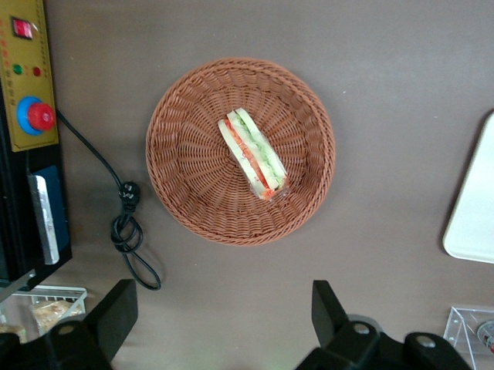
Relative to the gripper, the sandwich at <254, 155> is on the right.
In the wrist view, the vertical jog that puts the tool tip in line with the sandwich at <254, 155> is 0.056 m up.
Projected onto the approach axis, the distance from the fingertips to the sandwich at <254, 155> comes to 0.266 m.
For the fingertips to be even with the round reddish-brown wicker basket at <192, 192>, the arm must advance 0.367 m.
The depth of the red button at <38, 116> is 0.443 m.
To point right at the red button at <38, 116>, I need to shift 0.300 m to the left and 0.113 m up.
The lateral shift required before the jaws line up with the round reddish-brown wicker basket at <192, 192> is 0.085 m to the left.
